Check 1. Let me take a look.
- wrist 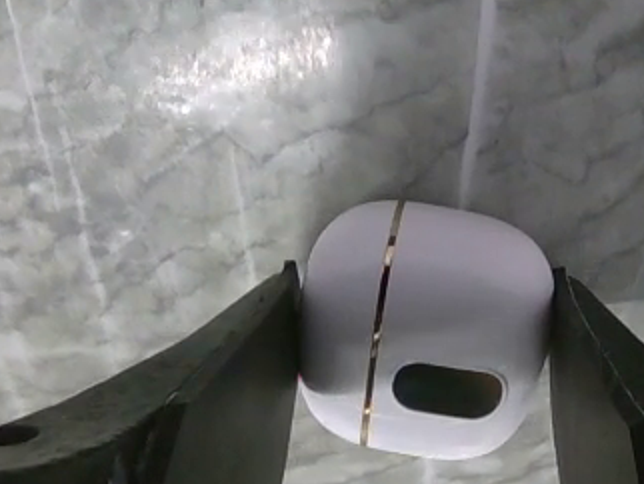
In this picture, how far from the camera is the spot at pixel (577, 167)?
0.129 meters
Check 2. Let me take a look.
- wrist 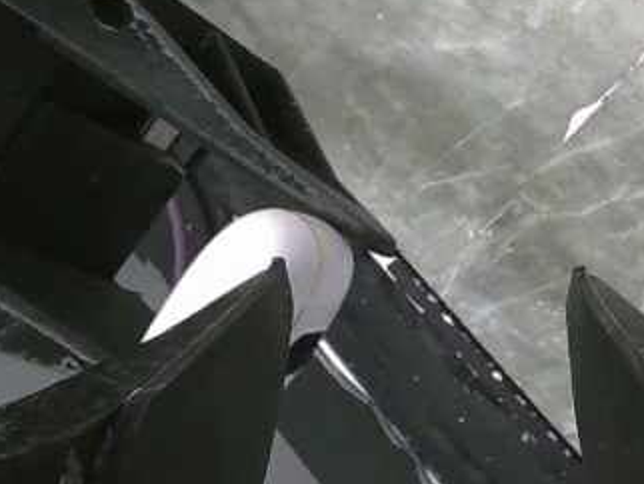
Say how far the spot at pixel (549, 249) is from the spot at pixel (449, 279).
0.055 meters
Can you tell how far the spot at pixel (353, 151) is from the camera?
0.431 meters
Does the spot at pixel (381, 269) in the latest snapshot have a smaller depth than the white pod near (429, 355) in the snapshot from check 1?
Nope
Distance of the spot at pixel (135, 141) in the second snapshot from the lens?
0.231 meters
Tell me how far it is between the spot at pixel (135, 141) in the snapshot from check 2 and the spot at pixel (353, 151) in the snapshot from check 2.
0.213 meters
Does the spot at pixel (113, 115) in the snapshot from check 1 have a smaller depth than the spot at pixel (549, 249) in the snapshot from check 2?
Yep
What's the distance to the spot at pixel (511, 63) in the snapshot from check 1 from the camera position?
0.121 meters
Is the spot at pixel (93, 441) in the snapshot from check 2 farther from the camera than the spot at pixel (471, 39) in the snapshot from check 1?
Nope
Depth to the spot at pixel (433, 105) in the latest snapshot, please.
0.407 meters
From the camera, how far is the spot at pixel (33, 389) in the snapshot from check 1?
0.207 meters
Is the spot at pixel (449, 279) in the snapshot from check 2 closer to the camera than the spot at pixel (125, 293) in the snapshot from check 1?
Nope
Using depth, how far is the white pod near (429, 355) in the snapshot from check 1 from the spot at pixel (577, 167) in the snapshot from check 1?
0.040 meters
